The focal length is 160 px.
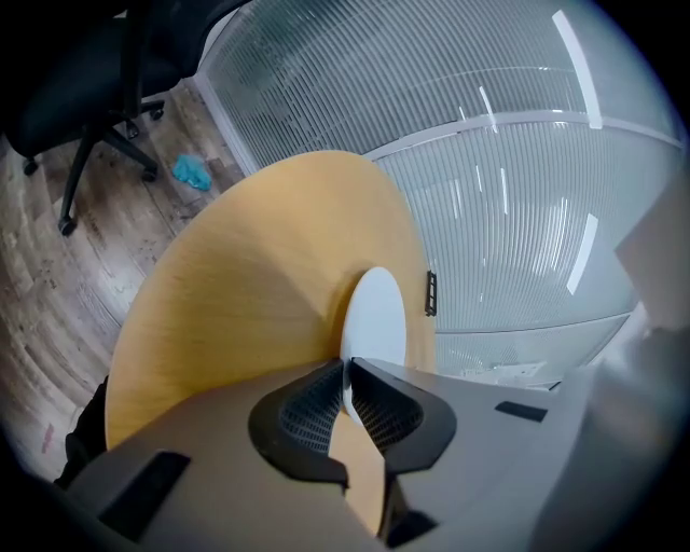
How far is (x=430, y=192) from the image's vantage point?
0.515 m

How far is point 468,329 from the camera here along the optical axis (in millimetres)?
834

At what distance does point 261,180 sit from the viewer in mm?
75

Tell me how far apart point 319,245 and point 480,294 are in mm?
904

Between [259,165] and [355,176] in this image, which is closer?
[355,176]

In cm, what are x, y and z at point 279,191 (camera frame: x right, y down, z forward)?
(-3.7, -4.9, 8.4)

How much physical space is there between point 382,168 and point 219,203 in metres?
0.612

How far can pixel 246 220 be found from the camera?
0.068 metres

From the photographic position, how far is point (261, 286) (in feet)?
0.235

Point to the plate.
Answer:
(377, 316)

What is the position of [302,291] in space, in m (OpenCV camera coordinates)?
(-0.024, 0.009, 0.091)

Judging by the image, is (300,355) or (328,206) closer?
(300,355)

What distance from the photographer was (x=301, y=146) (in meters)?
0.574

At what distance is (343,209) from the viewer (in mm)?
140

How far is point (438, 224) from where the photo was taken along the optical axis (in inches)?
22.70

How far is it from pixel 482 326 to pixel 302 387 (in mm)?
1130

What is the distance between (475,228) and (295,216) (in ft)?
2.330

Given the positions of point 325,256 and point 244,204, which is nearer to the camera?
point 244,204
